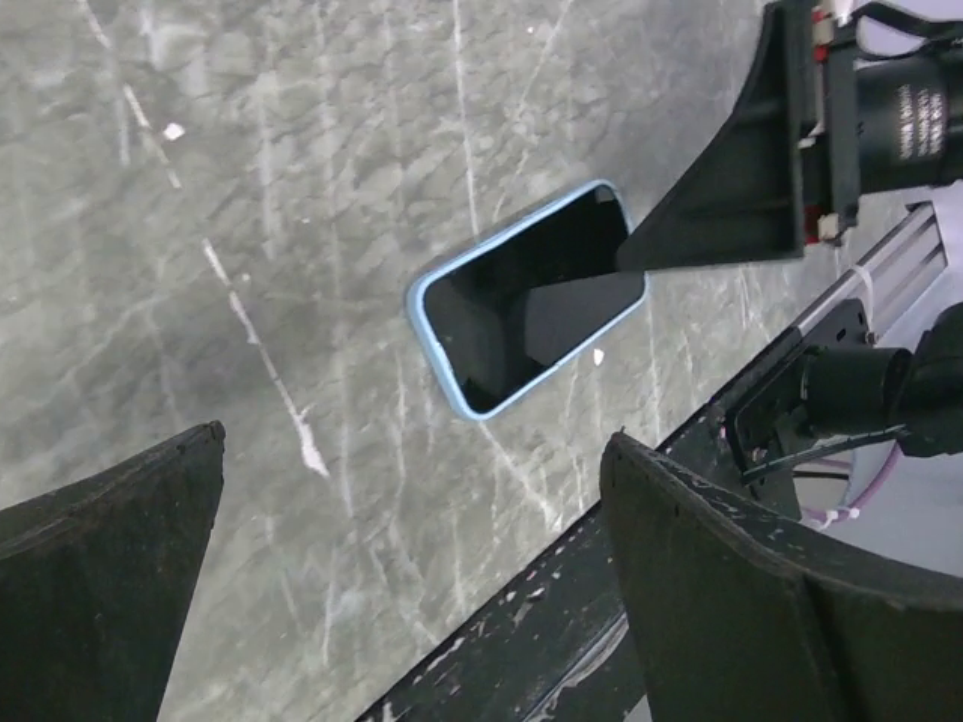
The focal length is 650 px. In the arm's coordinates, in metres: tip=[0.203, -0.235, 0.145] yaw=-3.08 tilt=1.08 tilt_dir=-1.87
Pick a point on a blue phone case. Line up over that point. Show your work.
Blue phone case: pixel (435, 354)
Where the gripper would land: (236, 429)
Gap right in the picture ~ 0.090 m
Gap up in the picture ~ 0.036 m
Picture right, in the arm's axes = (cos(yaw), sin(yaw)) = (cos(-3.08), sin(-3.08)) = (-0.998, -0.062)
Picture up, in the arm's axes = (-sin(yaw), cos(yaw)) = (0.062, -0.998)
Move = gap right * picture right + gap up * picture up = 0.090 * (-0.998, -0.062) + 0.036 * (0.062, -0.998) = (-0.088, -0.042) m
New position = tip + move = (0.203, -0.235) + (-0.088, -0.042) = (0.115, -0.277) m
Length of the move = sqrt((-0.088)**2 + (-0.042)**2) = 0.098 m
Lined up already (within 0.02 m)? 0.098 >= 0.02, so no
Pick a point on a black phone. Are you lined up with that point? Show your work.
Black phone: pixel (506, 319)
Where the gripper would land: (236, 429)
Gap right in the picture ~ 0.130 m
Gap up in the picture ~ 0.055 m
Picture right, in the arm's axes = (cos(yaw), sin(yaw)) = (cos(-3.08), sin(-3.08)) = (-0.998, -0.062)
Picture up, in the arm's axes = (-sin(yaw), cos(yaw)) = (0.062, -0.998)
Move = gap right * picture right + gap up * picture up = 0.130 * (-0.998, -0.062) + 0.055 * (0.062, -0.998) = (-0.126, -0.063) m
New position = tip + move = (0.203, -0.235) + (-0.126, -0.063) = (0.077, -0.298) m
Length of the move = sqrt((-0.126)**2 + (-0.063)**2) = 0.141 m
Lined up (within 0.02 m)? 0.141 >= 0.02, so no
